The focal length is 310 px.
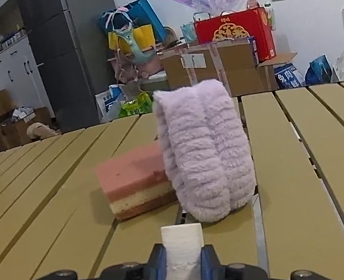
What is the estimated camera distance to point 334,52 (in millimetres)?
1678

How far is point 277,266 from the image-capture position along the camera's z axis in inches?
6.55

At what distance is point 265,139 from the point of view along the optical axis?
0.341 metres

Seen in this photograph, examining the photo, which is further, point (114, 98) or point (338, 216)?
point (114, 98)

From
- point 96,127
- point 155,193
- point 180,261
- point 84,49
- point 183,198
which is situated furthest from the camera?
point 84,49

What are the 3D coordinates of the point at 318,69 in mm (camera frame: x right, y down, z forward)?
(834, -425, 1600)

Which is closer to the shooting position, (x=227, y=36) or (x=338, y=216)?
(x=338, y=216)

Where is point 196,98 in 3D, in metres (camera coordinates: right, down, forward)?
(0.017, -0.030, 0.220)

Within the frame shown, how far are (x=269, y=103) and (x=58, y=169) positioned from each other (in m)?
0.333

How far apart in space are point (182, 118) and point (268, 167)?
11.2 centimetres

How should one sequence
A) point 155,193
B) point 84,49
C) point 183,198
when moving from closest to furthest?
point 183,198 → point 155,193 → point 84,49

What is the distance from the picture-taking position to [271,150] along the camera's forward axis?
1.021ft

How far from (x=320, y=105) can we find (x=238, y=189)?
256 millimetres

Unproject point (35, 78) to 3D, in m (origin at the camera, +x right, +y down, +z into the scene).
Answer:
(-1.346, -0.638, 2.784)

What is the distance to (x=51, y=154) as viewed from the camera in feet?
1.677

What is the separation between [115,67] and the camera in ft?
7.207

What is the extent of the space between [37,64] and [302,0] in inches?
78.81

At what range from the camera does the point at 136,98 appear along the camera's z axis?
2.106m

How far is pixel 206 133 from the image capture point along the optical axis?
21.4 centimetres

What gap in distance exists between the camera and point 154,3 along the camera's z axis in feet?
6.867

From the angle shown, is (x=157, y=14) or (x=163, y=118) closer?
(x=163, y=118)

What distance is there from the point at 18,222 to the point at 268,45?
4.915ft

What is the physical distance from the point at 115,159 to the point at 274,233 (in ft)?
0.557
